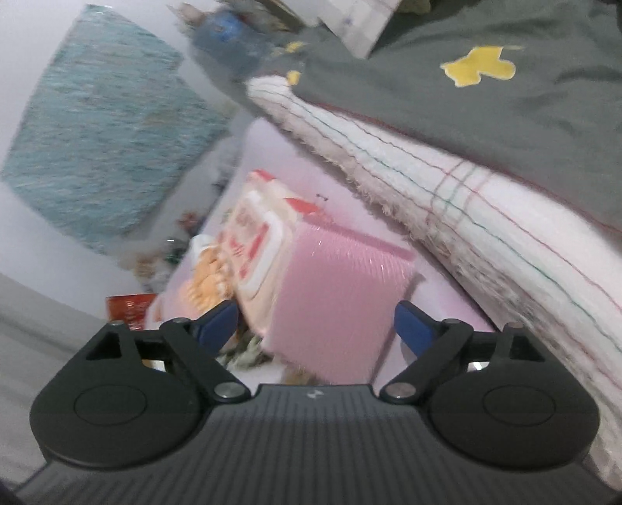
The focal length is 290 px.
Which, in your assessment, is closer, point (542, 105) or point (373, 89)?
point (542, 105)

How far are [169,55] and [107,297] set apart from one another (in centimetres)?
155.8

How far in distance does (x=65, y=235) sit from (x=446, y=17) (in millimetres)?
2387

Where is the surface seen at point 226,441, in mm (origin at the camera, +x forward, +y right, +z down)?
(41, -16, 37)

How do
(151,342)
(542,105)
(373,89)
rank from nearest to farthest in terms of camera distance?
(151,342) → (542,105) → (373,89)

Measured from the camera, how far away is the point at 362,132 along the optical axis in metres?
0.240

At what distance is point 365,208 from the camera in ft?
0.849

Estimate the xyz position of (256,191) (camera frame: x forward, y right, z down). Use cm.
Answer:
(30.4, -6.1, -4.6)

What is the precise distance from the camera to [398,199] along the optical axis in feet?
0.677

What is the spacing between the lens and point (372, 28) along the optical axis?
311 mm

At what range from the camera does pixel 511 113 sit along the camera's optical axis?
0.168 meters

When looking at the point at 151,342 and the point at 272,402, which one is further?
the point at 151,342

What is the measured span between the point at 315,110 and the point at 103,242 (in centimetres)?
209.0

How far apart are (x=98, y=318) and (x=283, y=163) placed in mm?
1645

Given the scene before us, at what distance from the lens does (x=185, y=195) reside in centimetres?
183.2

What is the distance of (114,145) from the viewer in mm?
1436

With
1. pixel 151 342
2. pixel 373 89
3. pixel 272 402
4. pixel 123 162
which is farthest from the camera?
pixel 123 162

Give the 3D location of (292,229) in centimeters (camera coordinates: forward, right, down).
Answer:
(23.5, -1.7, -0.4)

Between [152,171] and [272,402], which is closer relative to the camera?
[272,402]

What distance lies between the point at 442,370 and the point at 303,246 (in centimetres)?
14.1

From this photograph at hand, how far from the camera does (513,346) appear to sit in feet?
0.234

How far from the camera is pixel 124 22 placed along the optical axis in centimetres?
106.3

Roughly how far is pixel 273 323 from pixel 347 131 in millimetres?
177
